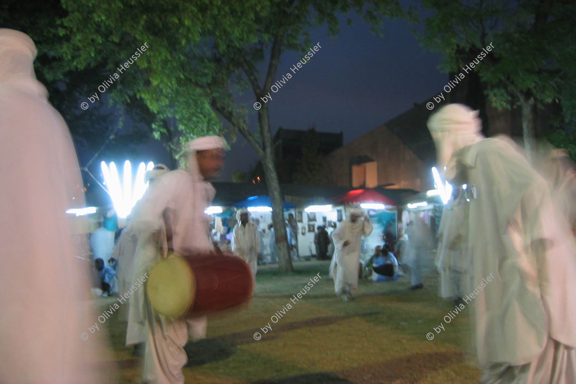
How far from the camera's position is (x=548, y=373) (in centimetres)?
262

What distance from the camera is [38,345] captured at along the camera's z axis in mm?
1700

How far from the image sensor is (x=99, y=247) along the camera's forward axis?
48.1 feet

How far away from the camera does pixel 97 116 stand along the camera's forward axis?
2355cm

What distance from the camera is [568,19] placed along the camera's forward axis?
43.2 feet

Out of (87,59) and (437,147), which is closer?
(437,147)

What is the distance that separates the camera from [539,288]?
8.59 ft

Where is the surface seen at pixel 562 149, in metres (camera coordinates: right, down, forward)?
(3.19, -0.49, 5.82)

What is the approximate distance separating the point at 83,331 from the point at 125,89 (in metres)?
16.9

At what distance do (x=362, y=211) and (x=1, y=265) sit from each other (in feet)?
31.9

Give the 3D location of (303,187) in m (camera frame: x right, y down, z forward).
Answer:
(0.72, -0.21, 23.14)

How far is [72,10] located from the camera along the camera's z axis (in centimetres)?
1273

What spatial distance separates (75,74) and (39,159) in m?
20.8

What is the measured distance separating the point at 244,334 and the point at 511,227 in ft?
16.6

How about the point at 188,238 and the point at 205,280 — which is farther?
the point at 188,238

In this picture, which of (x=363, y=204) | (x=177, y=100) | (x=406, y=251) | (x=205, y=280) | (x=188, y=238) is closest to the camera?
(x=205, y=280)

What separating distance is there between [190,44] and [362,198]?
23.5 ft

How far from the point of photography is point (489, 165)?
2.78 meters

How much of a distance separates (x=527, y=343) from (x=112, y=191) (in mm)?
16574

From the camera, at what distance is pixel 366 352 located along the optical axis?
577 centimetres

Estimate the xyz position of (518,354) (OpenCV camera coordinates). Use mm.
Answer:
(1194, 842, 2590)

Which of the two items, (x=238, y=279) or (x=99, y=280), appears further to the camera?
(x=99, y=280)

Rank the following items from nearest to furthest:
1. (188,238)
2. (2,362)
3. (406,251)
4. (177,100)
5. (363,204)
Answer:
1. (2,362)
2. (188,238)
3. (406,251)
4. (177,100)
5. (363,204)
